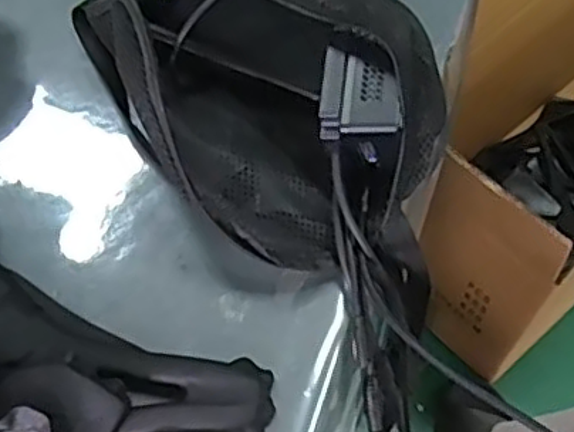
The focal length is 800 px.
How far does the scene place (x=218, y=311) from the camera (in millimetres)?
504

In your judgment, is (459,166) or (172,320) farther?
(459,166)

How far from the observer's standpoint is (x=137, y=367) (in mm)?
459

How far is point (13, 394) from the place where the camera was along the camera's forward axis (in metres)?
0.439

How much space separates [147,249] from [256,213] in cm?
8.2

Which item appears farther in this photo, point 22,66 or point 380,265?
point 22,66

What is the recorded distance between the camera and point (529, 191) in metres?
1.396

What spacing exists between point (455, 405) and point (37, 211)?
94.3 centimetres

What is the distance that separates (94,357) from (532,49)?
1.543m

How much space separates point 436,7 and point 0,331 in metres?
0.400

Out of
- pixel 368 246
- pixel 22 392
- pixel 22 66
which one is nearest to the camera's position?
pixel 22 392

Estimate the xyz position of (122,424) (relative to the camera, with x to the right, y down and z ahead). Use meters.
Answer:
(-0.092, 0.117, 0.443)

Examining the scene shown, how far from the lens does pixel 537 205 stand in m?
1.386

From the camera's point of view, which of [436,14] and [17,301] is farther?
[436,14]

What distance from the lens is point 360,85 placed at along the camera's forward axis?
0.480 m

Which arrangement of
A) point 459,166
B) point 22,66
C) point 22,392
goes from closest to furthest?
point 22,392, point 22,66, point 459,166

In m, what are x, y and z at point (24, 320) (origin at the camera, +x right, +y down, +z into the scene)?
(-0.162, 0.064, 0.490)

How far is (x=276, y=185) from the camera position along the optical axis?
1.681 feet

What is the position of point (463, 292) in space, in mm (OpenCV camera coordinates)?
(266, 115, 1201)

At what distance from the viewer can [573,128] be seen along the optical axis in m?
1.697

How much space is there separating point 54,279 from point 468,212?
0.612m

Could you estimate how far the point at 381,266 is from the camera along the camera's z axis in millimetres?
496

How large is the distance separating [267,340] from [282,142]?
0.428 feet
